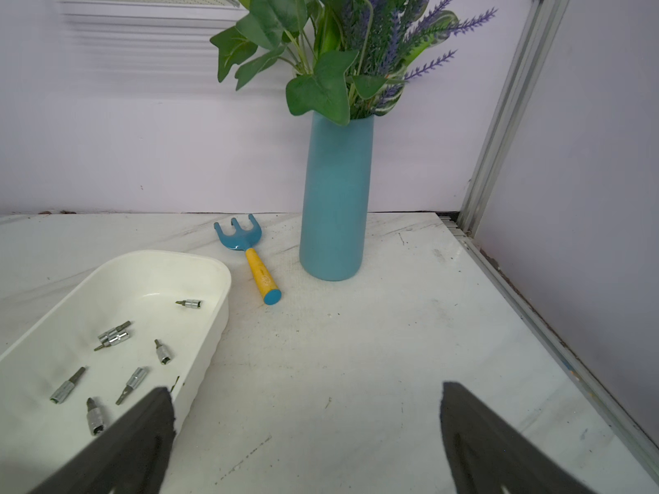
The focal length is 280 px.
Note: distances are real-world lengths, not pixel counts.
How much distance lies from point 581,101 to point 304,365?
48.1 cm

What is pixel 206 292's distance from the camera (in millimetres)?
354

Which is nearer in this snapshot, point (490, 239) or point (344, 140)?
point (344, 140)

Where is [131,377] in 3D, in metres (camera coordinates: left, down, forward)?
(0.204, 0.125, 0.267)

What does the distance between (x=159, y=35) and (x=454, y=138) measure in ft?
1.665

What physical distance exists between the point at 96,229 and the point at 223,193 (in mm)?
237

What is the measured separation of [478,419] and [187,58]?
512 millimetres

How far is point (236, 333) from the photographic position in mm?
333

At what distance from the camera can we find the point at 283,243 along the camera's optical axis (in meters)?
0.482

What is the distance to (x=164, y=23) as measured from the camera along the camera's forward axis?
371mm

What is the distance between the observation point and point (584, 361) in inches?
16.16

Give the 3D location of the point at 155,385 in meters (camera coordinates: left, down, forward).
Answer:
(0.180, 0.133, 0.272)

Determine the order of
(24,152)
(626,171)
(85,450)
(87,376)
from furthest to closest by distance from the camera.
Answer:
(24,152)
(626,171)
(87,376)
(85,450)

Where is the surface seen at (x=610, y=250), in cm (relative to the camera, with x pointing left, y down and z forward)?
(-34.2, 0.4, 37.5)

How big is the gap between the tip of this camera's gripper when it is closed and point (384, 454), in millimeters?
209

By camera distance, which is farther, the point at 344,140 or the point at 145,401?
the point at 344,140

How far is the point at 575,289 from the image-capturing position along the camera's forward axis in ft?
1.371

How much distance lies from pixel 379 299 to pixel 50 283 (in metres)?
0.473

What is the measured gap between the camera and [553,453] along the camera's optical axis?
0.274 metres

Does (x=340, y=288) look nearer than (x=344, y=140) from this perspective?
No

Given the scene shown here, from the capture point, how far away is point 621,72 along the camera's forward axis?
357mm

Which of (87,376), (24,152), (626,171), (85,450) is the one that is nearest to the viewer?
(85,450)

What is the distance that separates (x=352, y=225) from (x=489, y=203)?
1.137 ft

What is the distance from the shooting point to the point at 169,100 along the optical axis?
421 mm

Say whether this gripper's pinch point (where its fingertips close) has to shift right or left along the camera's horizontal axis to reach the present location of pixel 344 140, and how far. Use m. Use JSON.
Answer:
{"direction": "right", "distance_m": 0.024}

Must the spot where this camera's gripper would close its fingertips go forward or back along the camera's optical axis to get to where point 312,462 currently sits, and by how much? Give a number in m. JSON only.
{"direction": "forward", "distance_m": 0.146}

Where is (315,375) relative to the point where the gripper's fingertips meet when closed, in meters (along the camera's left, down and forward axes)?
(0.008, 0.082, 0.208)
